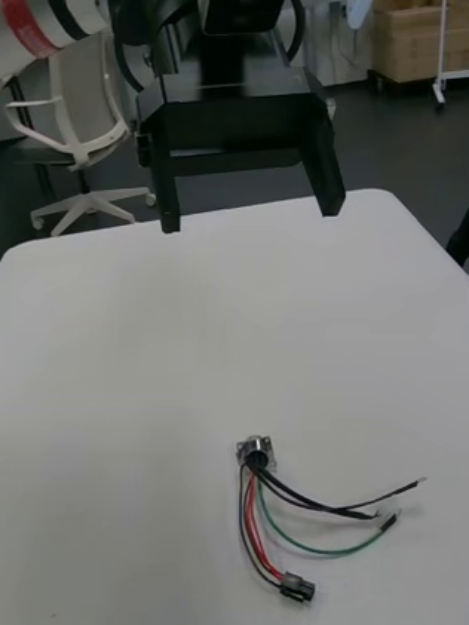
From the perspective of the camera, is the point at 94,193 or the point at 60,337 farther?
the point at 94,193

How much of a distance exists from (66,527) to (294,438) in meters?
0.233

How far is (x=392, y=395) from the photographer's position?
62.0 centimetres

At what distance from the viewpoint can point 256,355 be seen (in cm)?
72.0

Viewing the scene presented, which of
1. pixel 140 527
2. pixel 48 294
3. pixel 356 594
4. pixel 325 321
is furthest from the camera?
pixel 48 294

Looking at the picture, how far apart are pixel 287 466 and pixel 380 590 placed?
153mm

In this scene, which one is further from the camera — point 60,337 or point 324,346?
point 60,337

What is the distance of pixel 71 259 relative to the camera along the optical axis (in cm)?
106.9

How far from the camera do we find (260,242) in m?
1.021

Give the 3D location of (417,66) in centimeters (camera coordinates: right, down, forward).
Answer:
(145.6, -194.5, 478.2)

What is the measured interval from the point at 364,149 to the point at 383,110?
1.025m

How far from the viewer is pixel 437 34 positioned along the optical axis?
4.663 metres

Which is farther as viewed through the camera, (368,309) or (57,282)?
(57,282)

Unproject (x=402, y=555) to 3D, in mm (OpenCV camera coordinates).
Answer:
(133, 192, 442)

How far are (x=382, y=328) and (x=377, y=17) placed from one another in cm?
498.9

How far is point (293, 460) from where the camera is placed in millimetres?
552

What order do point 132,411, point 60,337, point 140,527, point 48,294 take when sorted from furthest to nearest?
point 48,294, point 60,337, point 132,411, point 140,527

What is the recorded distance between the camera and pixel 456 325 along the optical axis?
72.1cm

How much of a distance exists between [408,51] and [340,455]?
191.93 inches

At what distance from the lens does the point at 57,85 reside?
280.1cm

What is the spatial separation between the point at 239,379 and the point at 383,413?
0.566 feet

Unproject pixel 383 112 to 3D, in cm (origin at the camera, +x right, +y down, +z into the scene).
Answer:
(119.0, -158.6, 478.3)

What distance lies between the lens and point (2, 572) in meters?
0.476
